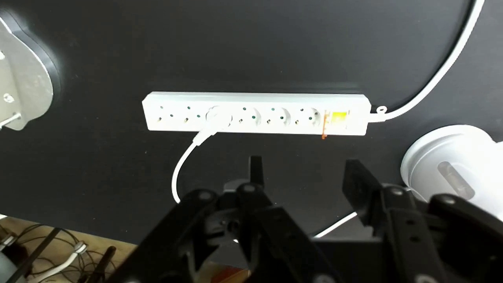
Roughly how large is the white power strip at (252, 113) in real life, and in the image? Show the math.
Physical size ~ 32.2 cm
Opposite edges: (144, 112), (368, 115)
Apparent size = sqrt((368 - 144)**2 + (115 - 112)**2) = 224 px
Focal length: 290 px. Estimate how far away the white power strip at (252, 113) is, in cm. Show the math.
Depth = focal length * physical size / apparent size = 290 * 32.2 / 224 = 41.7 cm
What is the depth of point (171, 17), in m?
0.391
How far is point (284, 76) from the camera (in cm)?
41.9
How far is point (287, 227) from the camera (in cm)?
9.3
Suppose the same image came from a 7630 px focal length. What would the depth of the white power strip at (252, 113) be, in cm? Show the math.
Depth = focal length * physical size / apparent size = 7630 * 32.2 / 224 = 1096.8 cm
